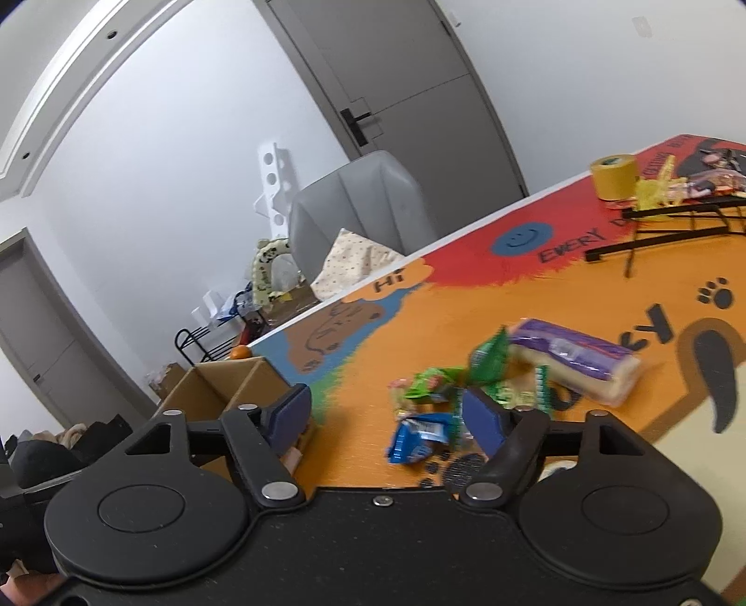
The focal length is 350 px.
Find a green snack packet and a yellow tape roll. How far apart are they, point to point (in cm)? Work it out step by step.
Green snack packet: pixel (488, 361), depth: about 25.8 cm
Yellow tape roll: pixel (615, 173), depth: about 38.5 cm
Offset across the image: about 33.7 cm
Depth offset = 38.5 - 25.8 = 12.7 cm
Total distance = sqrt(offset across the image^2 + depth offset^2) = sqrt(33.7^2 + 12.7^2) = 36.0 cm
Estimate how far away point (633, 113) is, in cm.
66.6
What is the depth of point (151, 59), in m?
1.37
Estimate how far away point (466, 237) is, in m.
0.56
